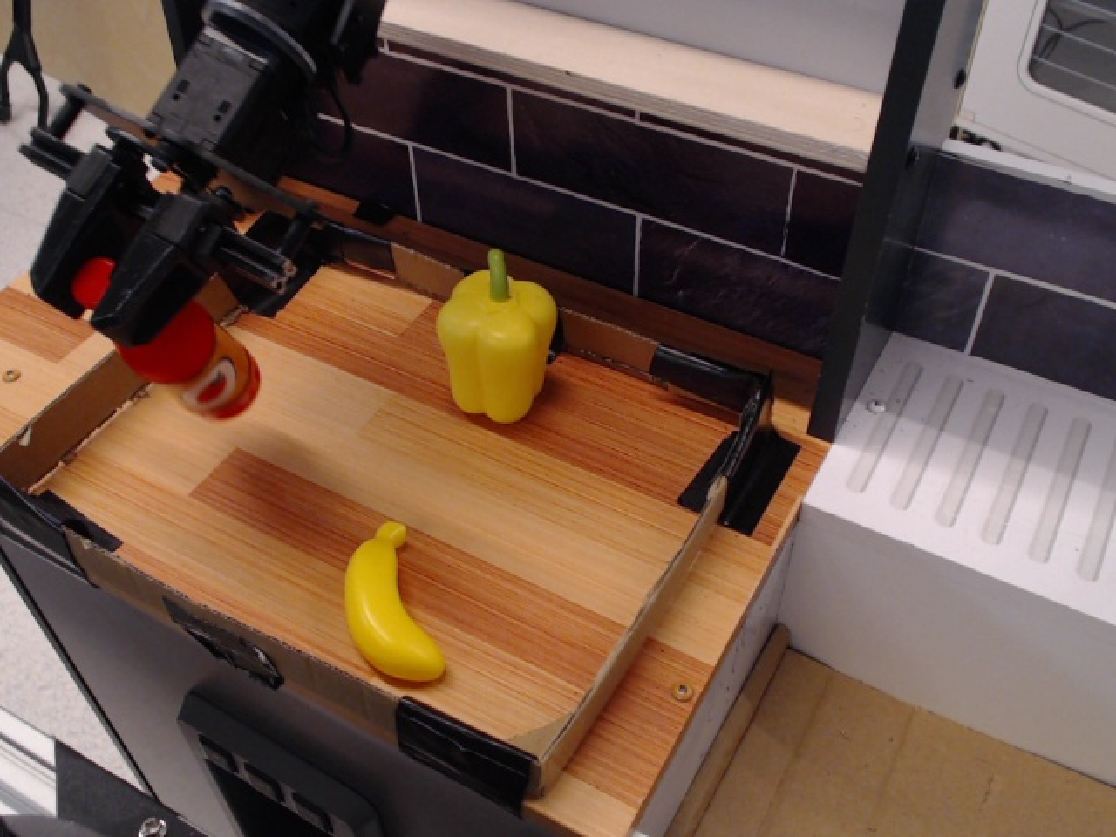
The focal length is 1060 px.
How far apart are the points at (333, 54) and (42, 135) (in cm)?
9.8
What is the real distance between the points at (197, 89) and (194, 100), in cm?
0.4
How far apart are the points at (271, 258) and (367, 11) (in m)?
0.097
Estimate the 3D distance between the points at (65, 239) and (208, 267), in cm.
4.3
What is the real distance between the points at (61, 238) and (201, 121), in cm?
5.6
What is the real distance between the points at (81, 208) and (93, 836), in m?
0.186
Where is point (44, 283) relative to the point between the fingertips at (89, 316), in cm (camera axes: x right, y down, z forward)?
-0.9, -0.9, -1.1
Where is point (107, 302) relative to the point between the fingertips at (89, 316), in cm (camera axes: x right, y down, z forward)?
1.1, -0.3, -1.4
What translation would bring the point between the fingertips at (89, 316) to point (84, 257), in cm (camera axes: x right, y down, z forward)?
-0.1, -1.9, -0.1
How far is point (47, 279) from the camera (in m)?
0.328
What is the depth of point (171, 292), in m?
0.348
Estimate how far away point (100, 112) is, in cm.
35.3
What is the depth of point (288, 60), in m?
0.345
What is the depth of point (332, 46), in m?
0.355
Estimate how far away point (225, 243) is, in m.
0.334
